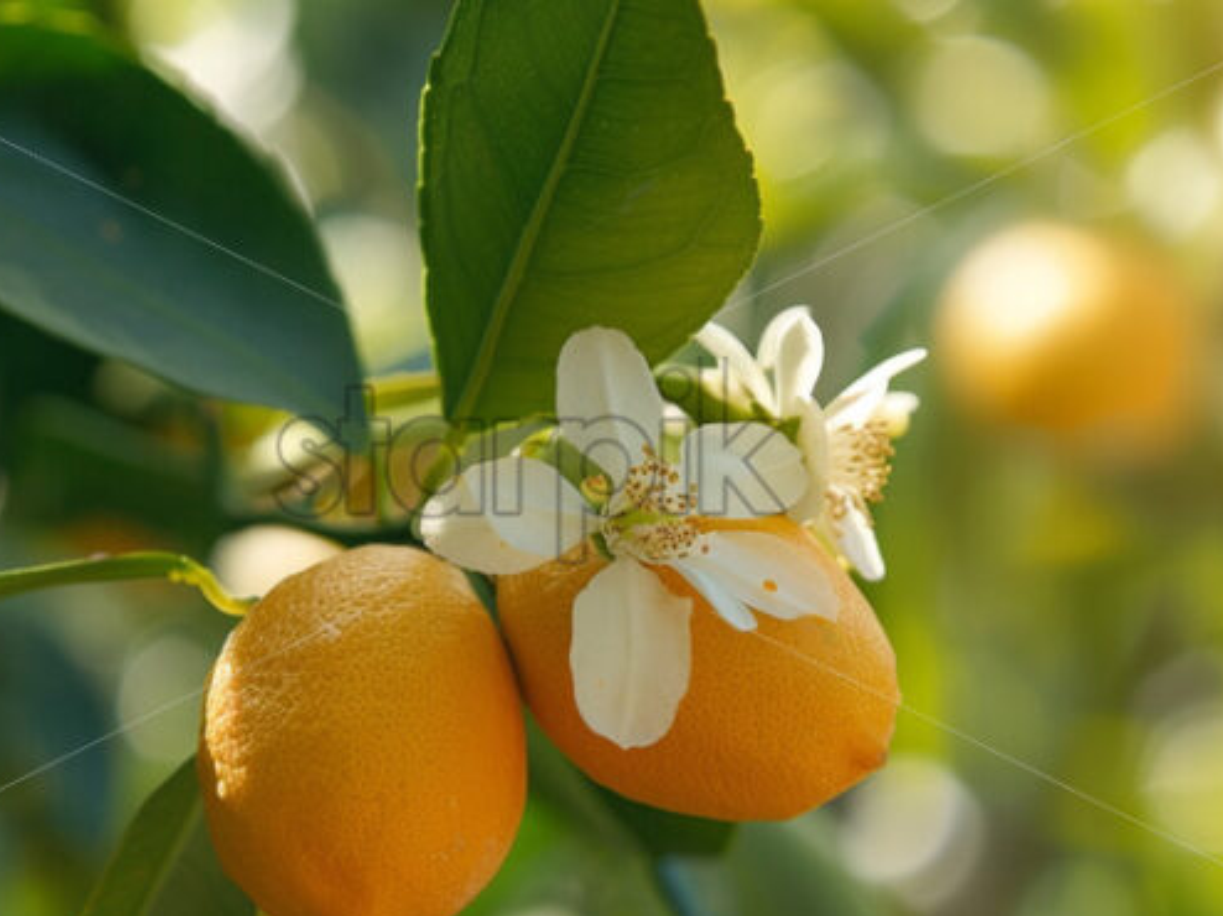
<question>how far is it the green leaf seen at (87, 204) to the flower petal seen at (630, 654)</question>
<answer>5.3 in</answer>
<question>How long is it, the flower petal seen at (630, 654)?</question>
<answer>0.9 in</answer>
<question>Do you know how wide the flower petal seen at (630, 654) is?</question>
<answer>0.6 in</answer>
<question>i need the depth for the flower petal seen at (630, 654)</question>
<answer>11.3 in</answer>
